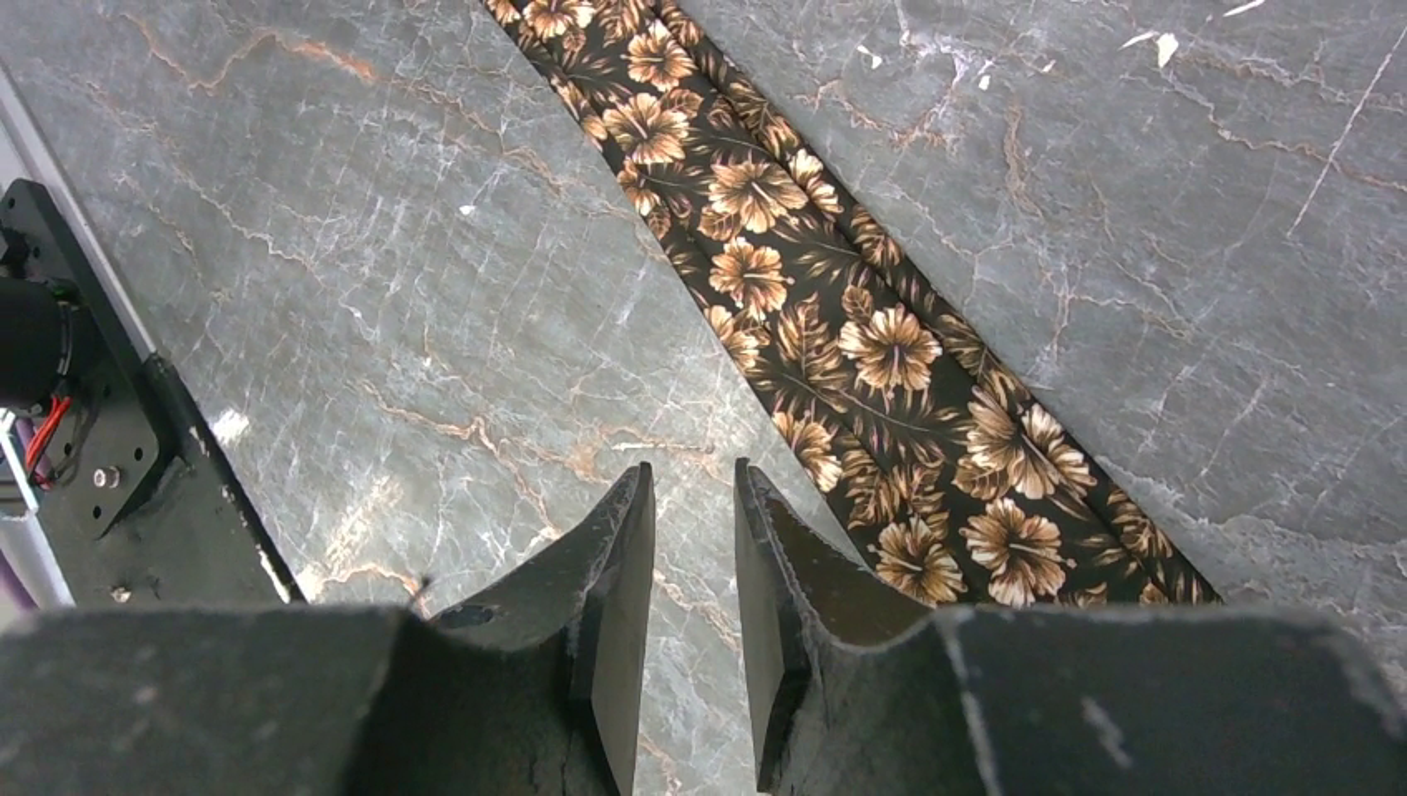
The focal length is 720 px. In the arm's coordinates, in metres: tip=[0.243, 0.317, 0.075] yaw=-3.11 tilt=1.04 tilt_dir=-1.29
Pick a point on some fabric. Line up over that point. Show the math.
Fabric: at (984, 513)
Spot straight below the gripper: (782, 477)
Offset right in the picture ~ 0.055 m
Offset up in the picture ~ -0.009 m
Picture right, in the arm's axes = (cos(yaw), sin(yaw)) = (cos(-3.11), sin(-3.11)) = (-1.000, -0.032)
Picture up, in the arm's axes = (-sin(yaw), cos(yaw)) = (0.032, -1.000)
Move = offset right * picture right + offset up * picture up = 0.055 * (-1.000, -0.032) + (-0.009) * (0.032, -1.000) = (-0.055, 0.007) m
Target = tip + move = (0.243, 0.317) + (-0.055, 0.007) = (0.188, 0.324) m
Length of the move = sqrt((-0.055)**2 + 0.007**2) = 0.055 m
Lined up before moving (within 0.02 m)? 0.055 >= 0.02, so no
